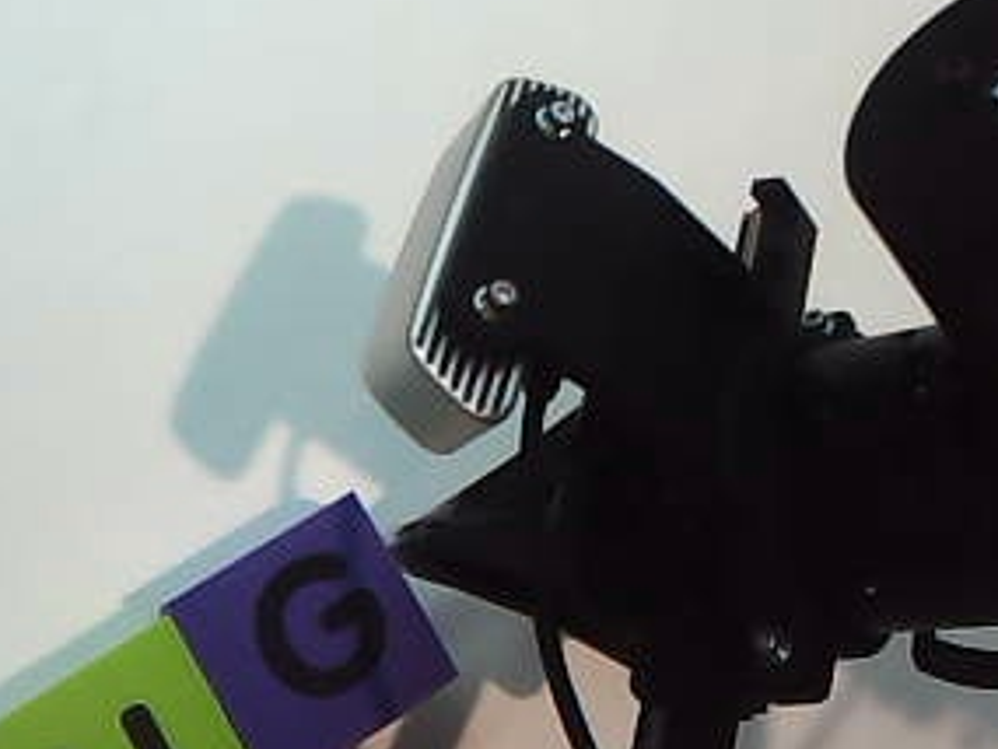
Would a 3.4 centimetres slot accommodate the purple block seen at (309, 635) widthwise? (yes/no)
No.

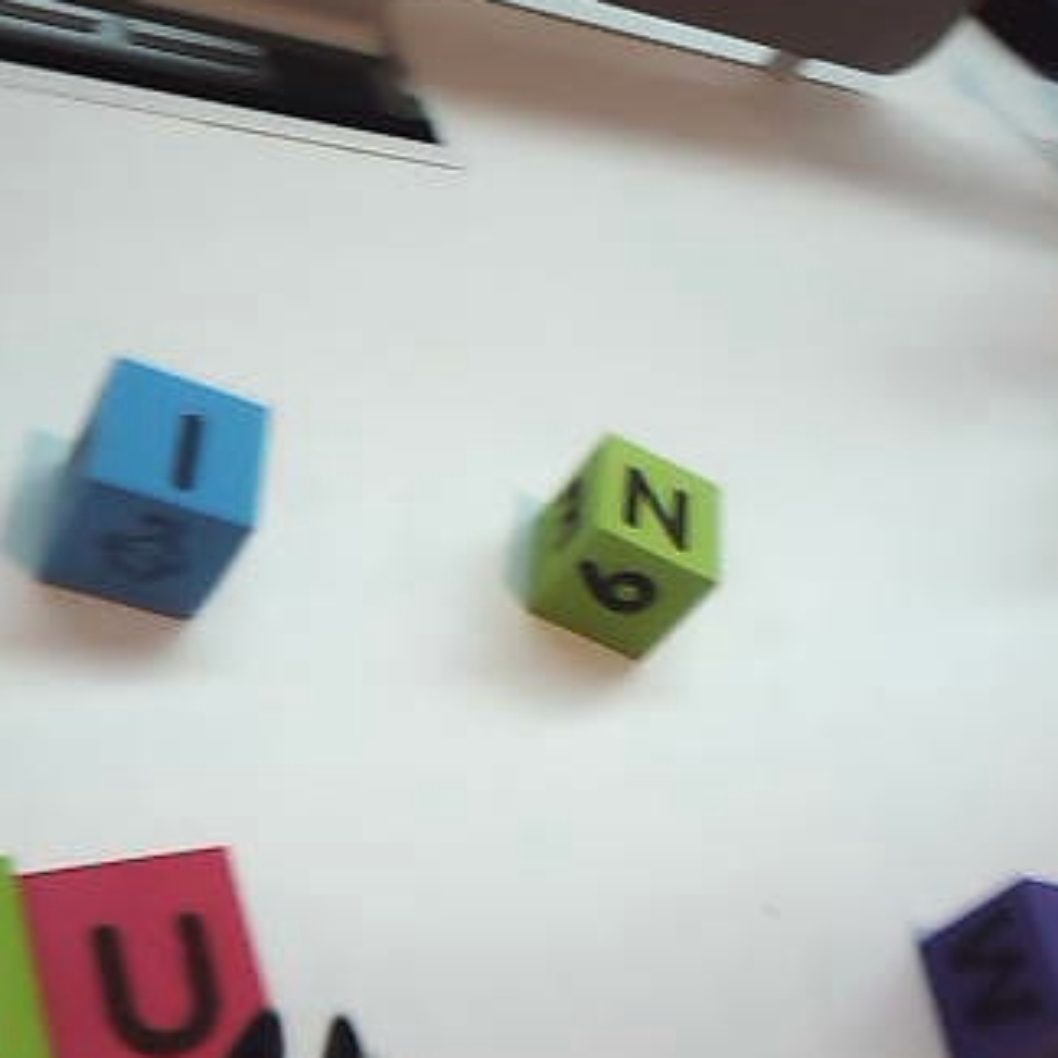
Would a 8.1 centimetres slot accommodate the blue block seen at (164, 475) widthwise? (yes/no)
Yes.

